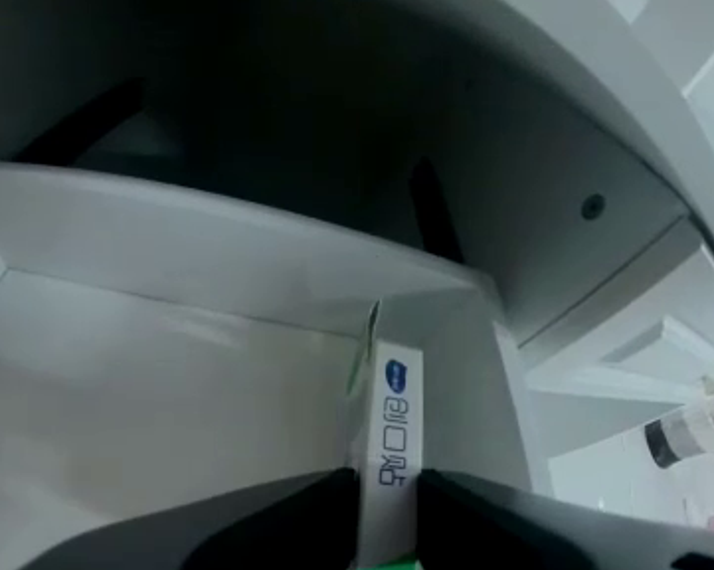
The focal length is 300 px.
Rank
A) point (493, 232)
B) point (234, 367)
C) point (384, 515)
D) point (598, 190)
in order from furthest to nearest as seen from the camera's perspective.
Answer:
1. point (493, 232)
2. point (234, 367)
3. point (598, 190)
4. point (384, 515)

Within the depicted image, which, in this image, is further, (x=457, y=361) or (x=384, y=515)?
(x=457, y=361)

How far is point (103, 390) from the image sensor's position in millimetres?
136

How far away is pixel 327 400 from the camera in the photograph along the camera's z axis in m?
0.18

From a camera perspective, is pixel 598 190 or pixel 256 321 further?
pixel 256 321

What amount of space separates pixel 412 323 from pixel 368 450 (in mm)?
114

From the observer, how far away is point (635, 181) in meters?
0.11

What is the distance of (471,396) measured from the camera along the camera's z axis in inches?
5.83

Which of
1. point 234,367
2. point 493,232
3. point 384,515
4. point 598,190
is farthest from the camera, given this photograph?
point 493,232

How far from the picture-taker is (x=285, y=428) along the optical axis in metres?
0.16

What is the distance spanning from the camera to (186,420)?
0.478ft

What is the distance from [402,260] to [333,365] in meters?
0.09

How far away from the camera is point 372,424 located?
0.10 metres

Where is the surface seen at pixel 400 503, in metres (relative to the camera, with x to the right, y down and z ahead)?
(0.014, 0.074, 0.084)

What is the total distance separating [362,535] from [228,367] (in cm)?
12.8

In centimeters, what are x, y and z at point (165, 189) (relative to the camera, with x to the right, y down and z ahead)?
(-9.2, -4.8, 13.1)

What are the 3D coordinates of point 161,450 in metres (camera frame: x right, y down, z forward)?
(-0.109, 0.086, 0.132)

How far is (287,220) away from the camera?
14.7cm

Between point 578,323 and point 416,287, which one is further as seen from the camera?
point 416,287

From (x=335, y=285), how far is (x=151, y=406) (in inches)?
5.00

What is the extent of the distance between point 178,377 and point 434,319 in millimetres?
163

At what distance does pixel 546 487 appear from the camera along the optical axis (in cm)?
9.6

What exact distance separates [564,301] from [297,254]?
0.15 metres
